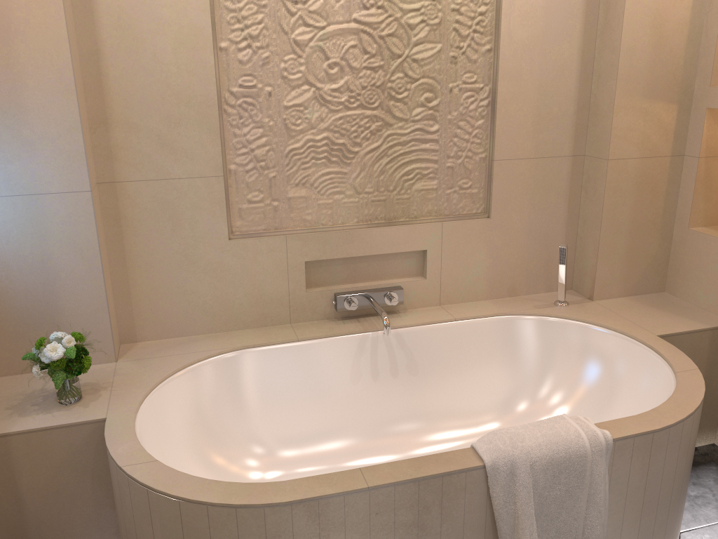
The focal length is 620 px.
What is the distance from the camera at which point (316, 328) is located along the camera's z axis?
2415 millimetres

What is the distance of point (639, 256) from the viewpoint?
266cm

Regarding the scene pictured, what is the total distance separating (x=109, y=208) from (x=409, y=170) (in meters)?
1.12

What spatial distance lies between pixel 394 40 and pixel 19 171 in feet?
4.41

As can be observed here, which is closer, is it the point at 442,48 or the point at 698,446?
the point at 442,48

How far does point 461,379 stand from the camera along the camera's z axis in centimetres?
248

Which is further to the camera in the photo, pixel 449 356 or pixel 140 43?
pixel 449 356

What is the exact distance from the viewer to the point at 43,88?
186 cm

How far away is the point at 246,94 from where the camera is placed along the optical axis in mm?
2193

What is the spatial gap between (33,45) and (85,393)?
106cm

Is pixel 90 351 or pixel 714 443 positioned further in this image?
pixel 714 443

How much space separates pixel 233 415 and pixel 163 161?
3.05 feet

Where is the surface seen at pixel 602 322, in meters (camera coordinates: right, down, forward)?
(0.95, 0.21, 2.44)

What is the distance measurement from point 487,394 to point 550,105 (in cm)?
119

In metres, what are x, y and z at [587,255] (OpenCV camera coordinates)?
(0.98, -0.06, 2.66)

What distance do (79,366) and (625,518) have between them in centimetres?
165

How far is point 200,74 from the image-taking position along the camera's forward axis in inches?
82.9

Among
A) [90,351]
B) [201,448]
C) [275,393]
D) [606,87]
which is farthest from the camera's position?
[606,87]

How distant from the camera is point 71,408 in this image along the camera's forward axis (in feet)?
6.12

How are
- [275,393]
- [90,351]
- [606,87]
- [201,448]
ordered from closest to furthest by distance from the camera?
[90,351], [201,448], [275,393], [606,87]

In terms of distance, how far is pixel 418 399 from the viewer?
2423 mm

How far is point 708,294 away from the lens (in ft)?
8.28

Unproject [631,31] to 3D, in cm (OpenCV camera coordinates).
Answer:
(103, -89, 234)
